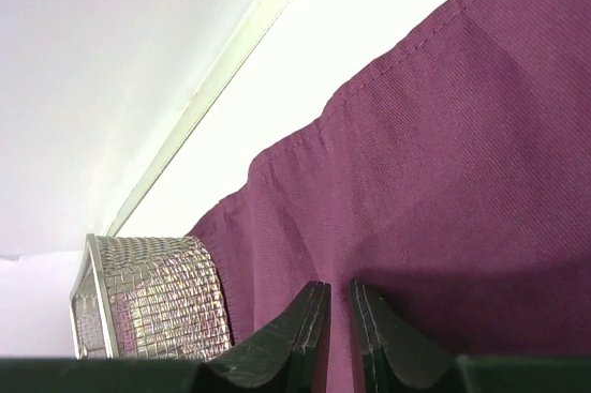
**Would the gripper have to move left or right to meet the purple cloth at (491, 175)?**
Right.

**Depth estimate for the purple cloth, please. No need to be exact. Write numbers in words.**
Eleven centimetres.

